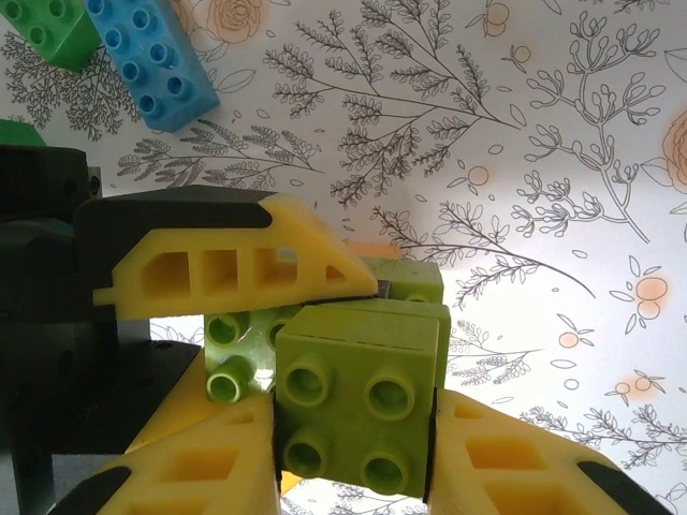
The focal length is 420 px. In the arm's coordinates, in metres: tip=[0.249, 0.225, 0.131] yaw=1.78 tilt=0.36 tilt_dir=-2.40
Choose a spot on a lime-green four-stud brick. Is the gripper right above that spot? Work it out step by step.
Lime-green four-stud brick: pixel (360, 402)
Where the gripper would land: (351, 416)
Offset right in the image ≈ 0.003 m
Offset up in the image ≈ 0.009 m
Image right, in the arm's axes = (cos(yaw), sin(yaw)) = (cos(1.78), sin(1.78)) = (-0.208, 0.978)
Image up, in the arm's axes = (-sin(yaw), cos(yaw)) = (-0.978, -0.208)
Move = offset right × image right + offset up × image up = 0.003 × (-0.208, 0.978) + 0.009 × (-0.978, -0.208) = (-0.009, 0.001) m
New position = tip + move = (0.249, 0.225) + (-0.009, 0.001) = (0.240, 0.226) m
Length of the move = √((-0.009)² + 0.001²) = 0.009 m
Lined up (within 0.02 m)? 0.009 < 0.02, so yes
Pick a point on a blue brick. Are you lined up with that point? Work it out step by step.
Blue brick: pixel (150, 54)
Where the gripper would land: (351, 416)
Offset right in the image ≈ -0.105 m
Offset up in the image ≈ 0.113 m
Image right, in the arm's axes = (cos(yaw), sin(yaw)) = (cos(1.78), sin(1.78)) = (-0.208, 0.978)
Image up, in the arm's axes = (-sin(yaw), cos(yaw)) = (-0.978, -0.208)
Move = offset right × image right + offset up × image up = -0.105 × (-0.208, 0.978) + 0.113 × (-0.978, -0.208) = (-0.089, -0.126) m
New position = tip + move = (0.249, 0.225) + (-0.089, -0.126) = (0.160, 0.099) m
Length of the move = √((-0.089)² + (-0.126)²) = 0.154 m
Lined up (within 0.02 m)? 0.154 ≥ 0.02, so no
